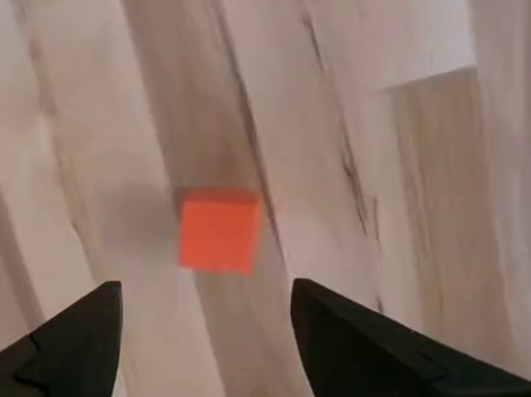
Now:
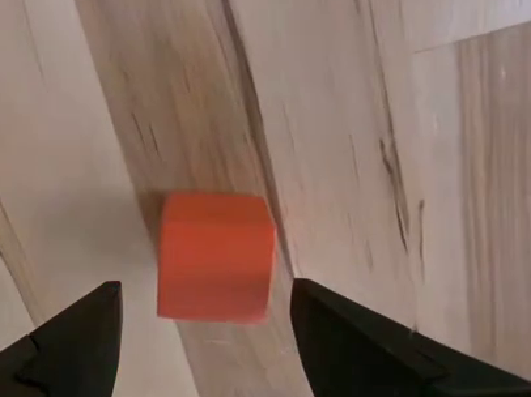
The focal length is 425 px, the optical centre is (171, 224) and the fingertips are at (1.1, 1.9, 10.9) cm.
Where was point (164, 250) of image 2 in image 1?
[184, 223]
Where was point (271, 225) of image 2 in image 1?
[261, 210]
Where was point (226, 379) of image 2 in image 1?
[230, 329]
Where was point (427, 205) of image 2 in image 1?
[379, 201]
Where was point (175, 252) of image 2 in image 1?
[191, 225]
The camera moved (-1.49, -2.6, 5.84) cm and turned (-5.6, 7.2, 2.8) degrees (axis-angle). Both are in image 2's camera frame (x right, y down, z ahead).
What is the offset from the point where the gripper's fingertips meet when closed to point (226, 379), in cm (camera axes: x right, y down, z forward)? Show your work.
Match in image 1: (230, 329)
Lens distortion: small
Corrected for the turn = (230, 329) rotated by (5.6, -7.2, -2.8) degrees = (180, 283)
Parallax in y = 283 - 379 = -96 px
Pixels from centre = 283 - 224 = 59 px
Depth = (focal length · move down - pixels from centre · move ahead) / parallax = (425 · (-2.6) - 59 · 5.84) / (-96) = (-1105 - 344.56) / (-96) = -1449.56 / (-96) = 15.1 cm
Right of the camera = (x - centre x) · depth / focal length = (226 - 171) · 15.1 / 425 = 2.0 cm
Down from the camera = (y - centre y) · depth / focal length = (379 - 224) · 15.1 / 425 = 5.5 cm
Offset = (right, down, depth) - fingertips = (2.0, 5.5, 15.1) - (1.1, 1.9, 10.9) = (0.9, 3.6, 4.2) cm
Would the fingertips close on that exact spot? no
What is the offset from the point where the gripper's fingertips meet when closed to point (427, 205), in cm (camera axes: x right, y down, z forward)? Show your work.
Match in image 1: (379, 201)
Lens distortion: small
Corrected for the turn = (379, 201) rotated by (5.6, -7.2, -2.8) degrees = (316, 153)
Parallax in x = 316 - 427 = -111 px
Pixels from centre = 316 - 171 = 145 px
Depth = (focal length · move right - pixels from centre · move ahead) / parallax = (425 · (-1.49) - 145 · 5.84) / (-111) = (-633.25 - 846.8) / (-111) = -1480.05 / (-111) = 13.3 cm
Right of the camera = (x - centre x) · depth / focal length = (427 - 171) · 13.3 / 425 = 8.0 cm
Down from the camera = (y - centre y) · depth / focal length = (205 - 224) · 13.3 / 425 = -0.6 cm
Offset = (right, down, depth) - fingertips = (8.0, -0.6, 13.3) - (1.1, 1.9, 10.9) = (6.9, -2.5, 2.4) cm
Would the fingertips close on that exact spot? no
